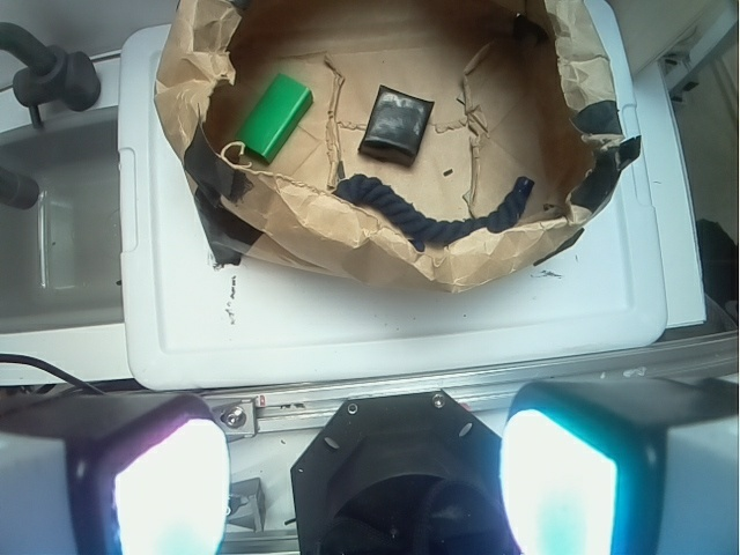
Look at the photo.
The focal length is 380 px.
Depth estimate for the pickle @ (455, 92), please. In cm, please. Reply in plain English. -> I can't find the pickle in this picture.
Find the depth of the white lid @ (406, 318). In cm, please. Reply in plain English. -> The camera is 28.1 cm from the white lid @ (406, 318).
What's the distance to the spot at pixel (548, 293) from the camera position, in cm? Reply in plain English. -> Estimated at 27.9 cm.
